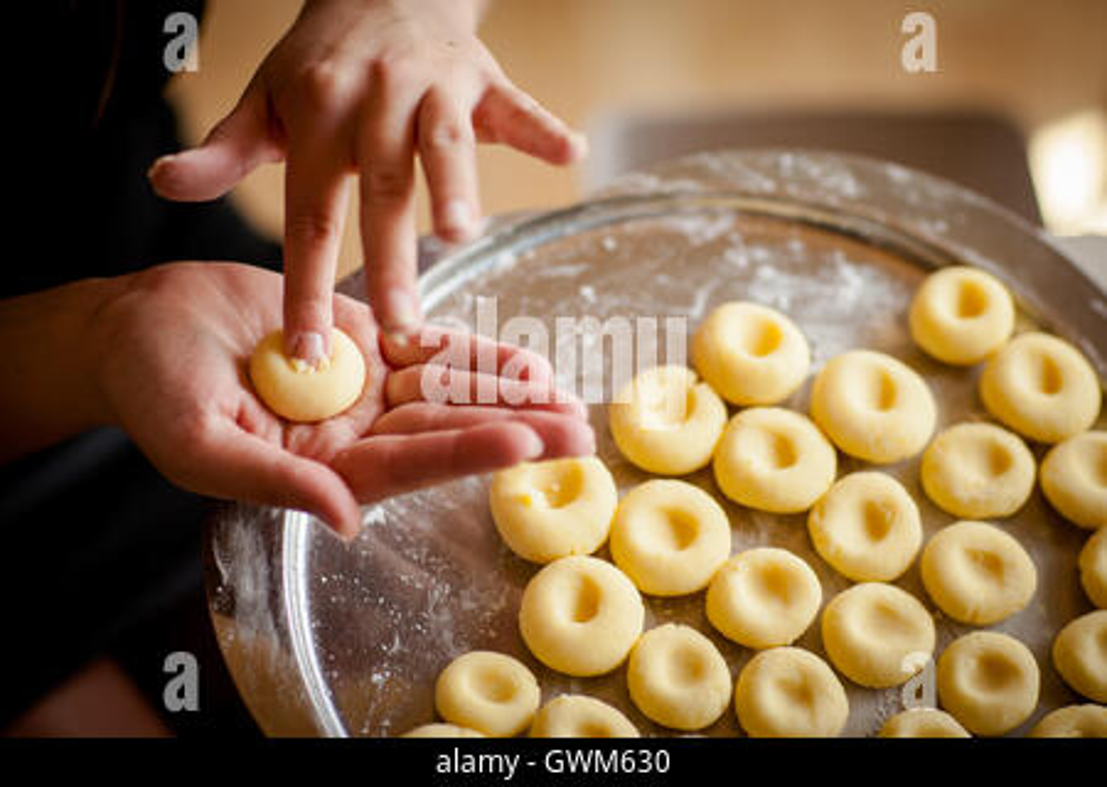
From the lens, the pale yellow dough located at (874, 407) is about 485 millimeters away.
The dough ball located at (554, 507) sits 461 millimeters from the camera.
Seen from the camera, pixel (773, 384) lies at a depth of 482 millimeters.
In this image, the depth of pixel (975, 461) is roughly 473 millimeters.
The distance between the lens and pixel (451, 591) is 448 millimeters.
